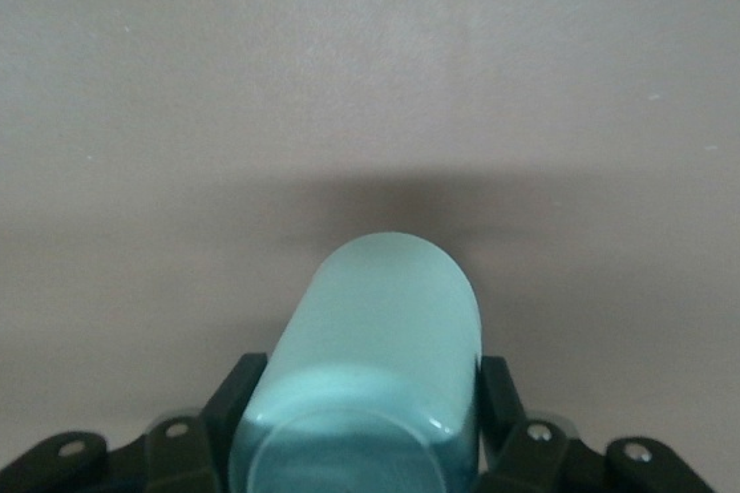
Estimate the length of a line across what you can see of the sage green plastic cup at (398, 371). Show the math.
True size ~ 5.5 cm
Opposite edges: (265, 371), (476, 371)
Size in pixels = 476 - 265 = 211 px
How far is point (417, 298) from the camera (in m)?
0.15
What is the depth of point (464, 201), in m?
0.22
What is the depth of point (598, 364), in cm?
22.6
